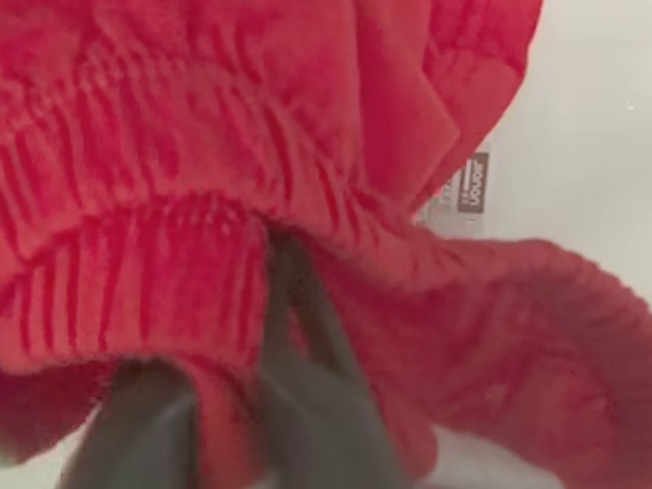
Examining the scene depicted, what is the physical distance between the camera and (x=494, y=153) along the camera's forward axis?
220 mm

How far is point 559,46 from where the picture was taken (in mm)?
216

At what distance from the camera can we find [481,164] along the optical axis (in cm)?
22.0

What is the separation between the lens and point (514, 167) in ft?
0.73
